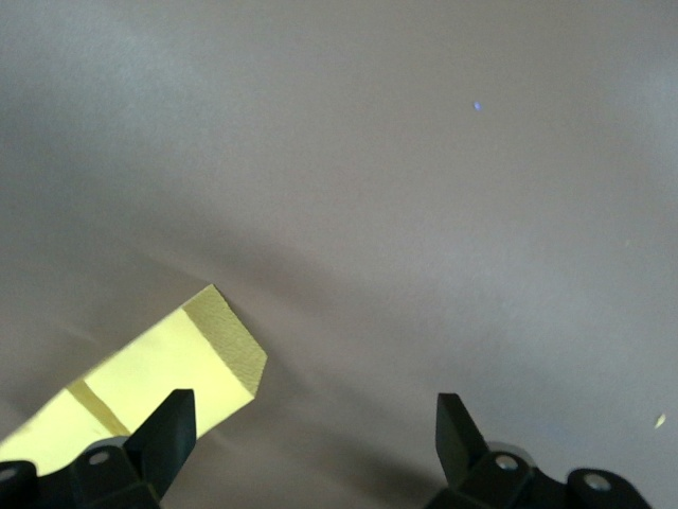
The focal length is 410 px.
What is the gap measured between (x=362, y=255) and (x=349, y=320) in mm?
44

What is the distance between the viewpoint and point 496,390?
28.6 cm

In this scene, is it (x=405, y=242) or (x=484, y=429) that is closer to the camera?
(x=405, y=242)

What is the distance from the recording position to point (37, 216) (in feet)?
0.82

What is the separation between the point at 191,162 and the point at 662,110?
0.31 meters

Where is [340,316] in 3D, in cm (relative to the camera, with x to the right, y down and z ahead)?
(-0.1, 3.8, 27.1)

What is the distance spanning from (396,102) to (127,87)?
0.16 meters

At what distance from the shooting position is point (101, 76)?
241 millimetres

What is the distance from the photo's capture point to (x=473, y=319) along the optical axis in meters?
0.28

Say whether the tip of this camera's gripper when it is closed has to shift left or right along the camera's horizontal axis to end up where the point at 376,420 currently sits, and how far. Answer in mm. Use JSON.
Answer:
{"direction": "right", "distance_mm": 34}

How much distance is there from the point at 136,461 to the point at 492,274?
231 millimetres

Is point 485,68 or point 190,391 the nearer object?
point 190,391

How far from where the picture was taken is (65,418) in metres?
0.21

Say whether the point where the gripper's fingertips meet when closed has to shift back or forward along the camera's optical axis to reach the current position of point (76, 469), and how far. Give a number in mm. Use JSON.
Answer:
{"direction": "back", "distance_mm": 64}

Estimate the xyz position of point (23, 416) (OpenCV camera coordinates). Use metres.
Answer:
(-0.207, 0.102, 0.264)

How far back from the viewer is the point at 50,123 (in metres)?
0.24

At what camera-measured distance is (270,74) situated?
0.814 feet

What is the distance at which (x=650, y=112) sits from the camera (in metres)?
0.27

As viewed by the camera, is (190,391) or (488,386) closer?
(190,391)

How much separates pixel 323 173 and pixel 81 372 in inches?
7.97

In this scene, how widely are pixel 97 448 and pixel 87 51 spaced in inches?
9.16

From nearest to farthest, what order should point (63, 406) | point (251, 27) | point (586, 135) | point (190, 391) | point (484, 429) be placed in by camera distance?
point (190, 391), point (63, 406), point (251, 27), point (586, 135), point (484, 429)

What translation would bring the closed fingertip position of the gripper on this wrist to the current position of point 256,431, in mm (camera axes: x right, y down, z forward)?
(-48, 54, 113)

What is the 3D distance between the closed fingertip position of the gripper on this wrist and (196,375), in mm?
77

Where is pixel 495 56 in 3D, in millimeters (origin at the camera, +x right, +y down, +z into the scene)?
(96, -127, 256)

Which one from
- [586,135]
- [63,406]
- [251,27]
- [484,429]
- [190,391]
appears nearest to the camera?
[190,391]

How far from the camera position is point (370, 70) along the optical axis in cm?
25.2
